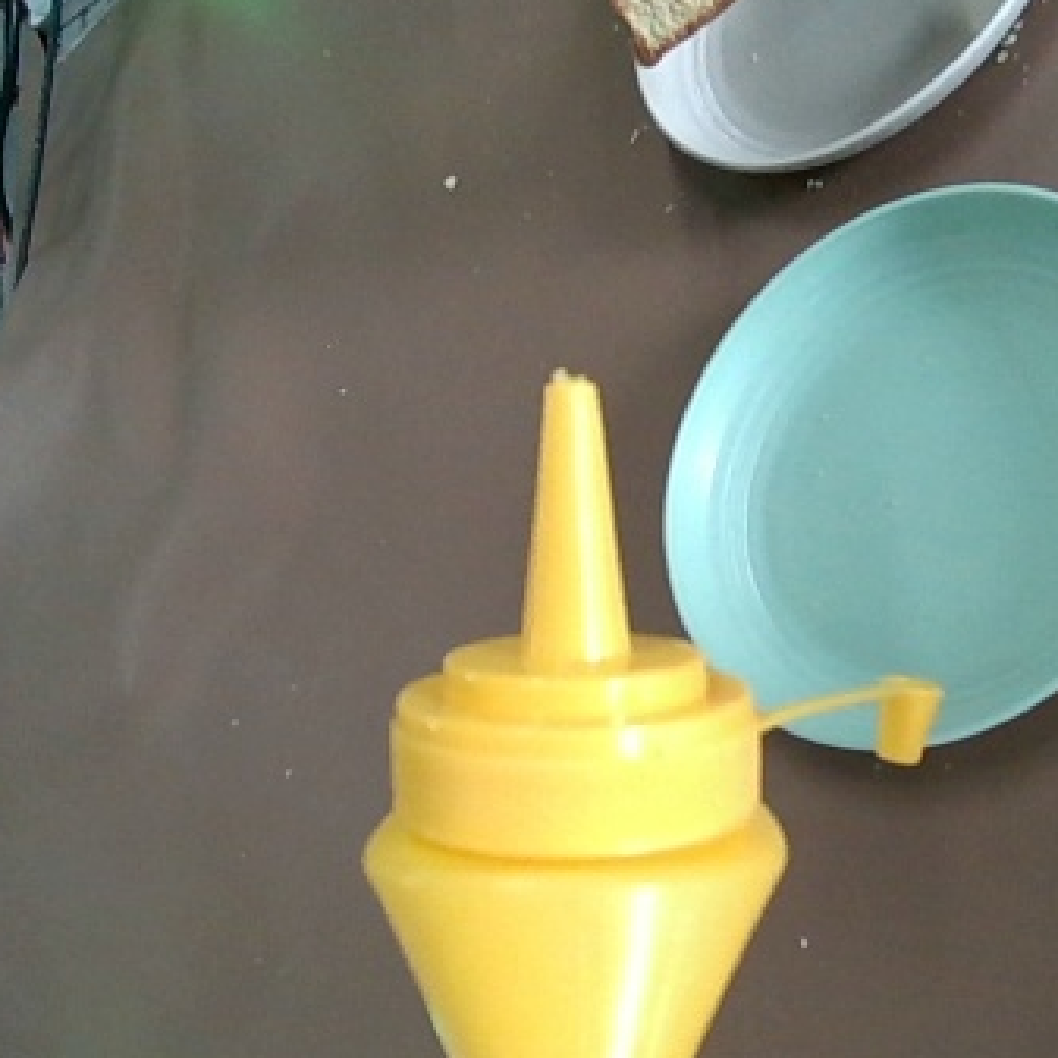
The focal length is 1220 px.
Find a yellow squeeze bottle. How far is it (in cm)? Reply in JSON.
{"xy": [576, 855], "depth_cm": 11.1}
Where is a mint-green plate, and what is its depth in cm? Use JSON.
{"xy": [937, 459], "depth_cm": 42.8}
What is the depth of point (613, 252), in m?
0.553
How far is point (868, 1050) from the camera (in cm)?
40.5
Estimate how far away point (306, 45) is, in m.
0.754
